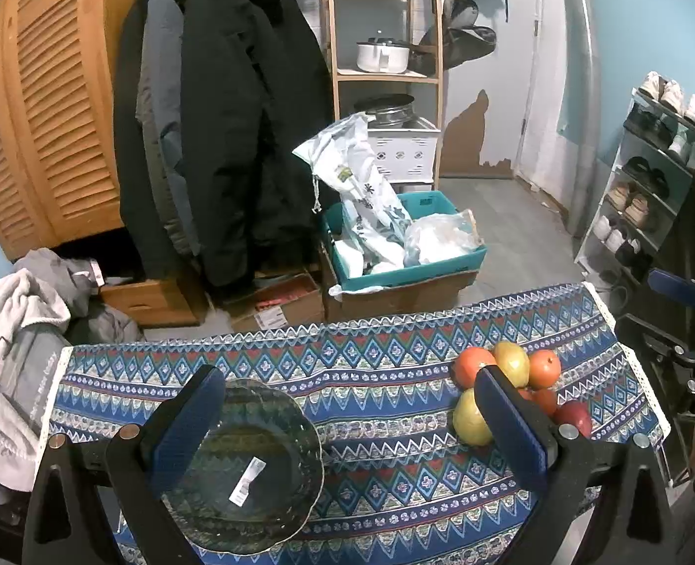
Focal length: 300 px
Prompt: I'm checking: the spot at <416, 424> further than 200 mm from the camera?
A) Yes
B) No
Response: A

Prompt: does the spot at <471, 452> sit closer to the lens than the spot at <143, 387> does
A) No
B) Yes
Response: B

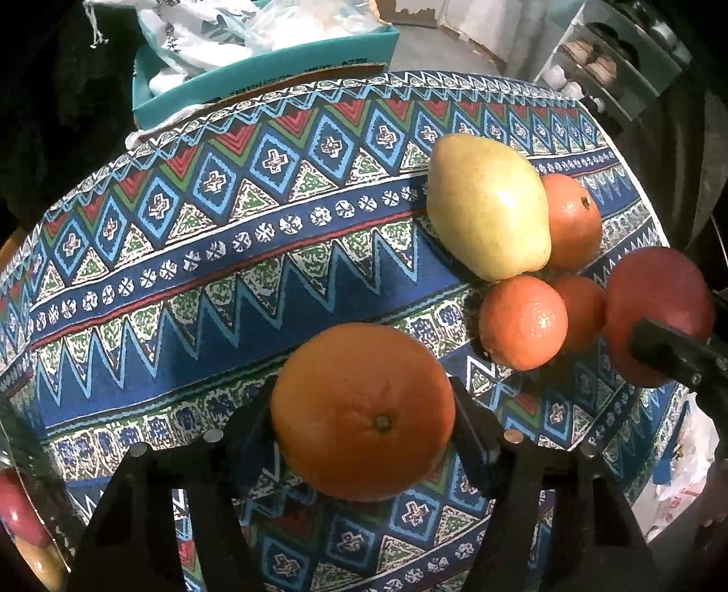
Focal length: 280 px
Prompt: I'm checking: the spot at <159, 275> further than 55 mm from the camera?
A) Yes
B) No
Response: A

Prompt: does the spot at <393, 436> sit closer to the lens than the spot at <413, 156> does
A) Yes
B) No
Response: A

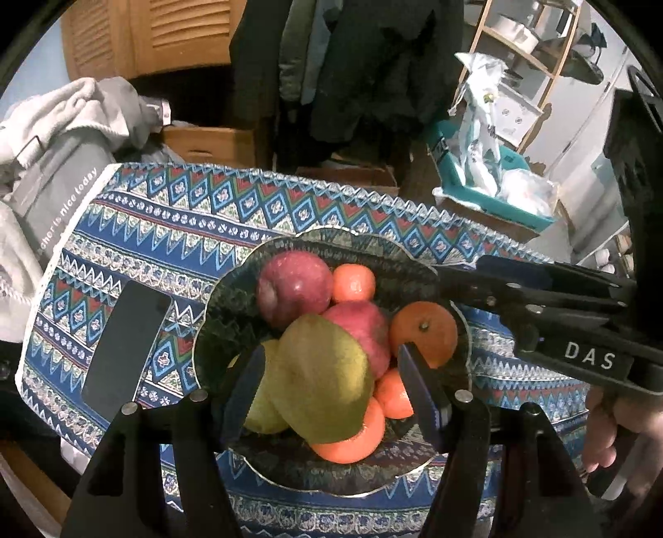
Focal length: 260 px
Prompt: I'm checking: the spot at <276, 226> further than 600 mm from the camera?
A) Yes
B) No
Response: B

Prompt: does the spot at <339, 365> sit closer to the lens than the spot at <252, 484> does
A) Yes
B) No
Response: A

